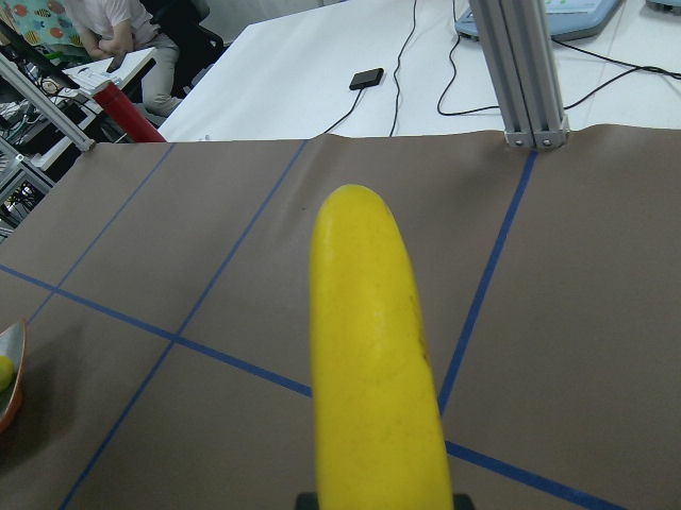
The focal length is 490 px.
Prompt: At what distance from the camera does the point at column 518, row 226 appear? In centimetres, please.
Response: 54.2 centimetres

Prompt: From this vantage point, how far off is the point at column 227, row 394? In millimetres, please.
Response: 587 millimetres

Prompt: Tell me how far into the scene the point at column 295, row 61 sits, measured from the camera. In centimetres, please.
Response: 133.6 centimetres

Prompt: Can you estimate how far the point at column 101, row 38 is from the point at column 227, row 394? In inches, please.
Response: 109.9 inches

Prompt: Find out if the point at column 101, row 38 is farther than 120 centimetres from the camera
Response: yes

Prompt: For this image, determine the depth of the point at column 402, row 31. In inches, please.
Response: 46.0 inches

